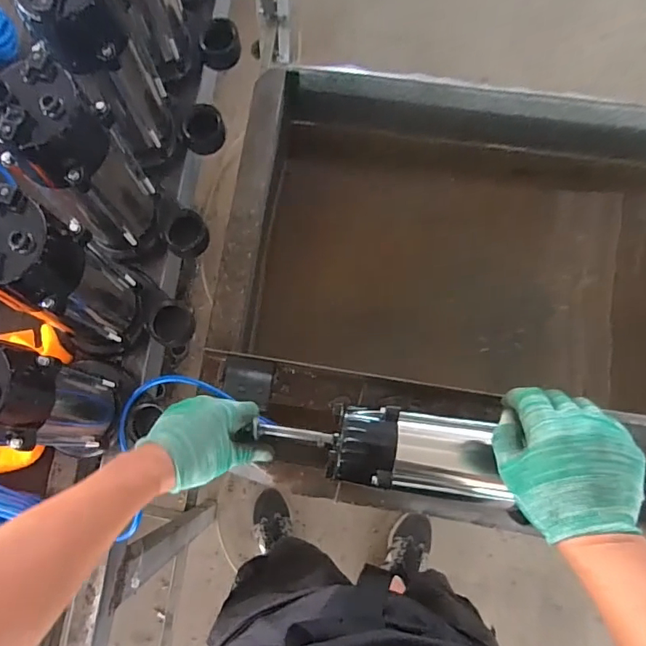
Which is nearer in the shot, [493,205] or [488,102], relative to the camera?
[488,102]

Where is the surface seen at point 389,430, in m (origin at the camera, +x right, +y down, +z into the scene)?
(0.067, 0.116, 0.492)

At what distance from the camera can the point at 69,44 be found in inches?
18.22

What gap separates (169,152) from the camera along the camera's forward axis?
2.113 feet

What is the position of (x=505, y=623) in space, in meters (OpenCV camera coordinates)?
(0.480, 0.801, 1.212)

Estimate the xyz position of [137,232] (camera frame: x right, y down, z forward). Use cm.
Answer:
(-23.2, -10.9, 57.9)

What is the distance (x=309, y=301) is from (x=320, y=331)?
5.9 cm

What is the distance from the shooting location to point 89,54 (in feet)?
1.58

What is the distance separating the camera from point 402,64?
170.9 cm

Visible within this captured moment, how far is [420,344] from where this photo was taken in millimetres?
846

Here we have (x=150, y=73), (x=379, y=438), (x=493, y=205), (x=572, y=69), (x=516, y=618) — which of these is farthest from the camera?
(x=572, y=69)

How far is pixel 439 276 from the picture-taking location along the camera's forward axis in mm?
848

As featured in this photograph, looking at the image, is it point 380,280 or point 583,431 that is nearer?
point 583,431

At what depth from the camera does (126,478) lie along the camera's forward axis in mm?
376

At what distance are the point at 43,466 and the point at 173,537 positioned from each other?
351mm

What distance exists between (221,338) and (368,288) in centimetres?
35.1

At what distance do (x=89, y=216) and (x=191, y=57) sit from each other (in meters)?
0.29

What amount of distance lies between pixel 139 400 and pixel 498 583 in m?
1.16

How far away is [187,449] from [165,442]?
0.99 inches

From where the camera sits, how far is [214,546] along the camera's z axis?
122.5 cm

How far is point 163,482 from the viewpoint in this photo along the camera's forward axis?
16.41 inches

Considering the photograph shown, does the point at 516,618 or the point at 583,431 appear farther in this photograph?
the point at 516,618

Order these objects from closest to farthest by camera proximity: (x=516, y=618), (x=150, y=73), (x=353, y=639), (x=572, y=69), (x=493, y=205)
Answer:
(x=353, y=639)
(x=150, y=73)
(x=493, y=205)
(x=516, y=618)
(x=572, y=69)
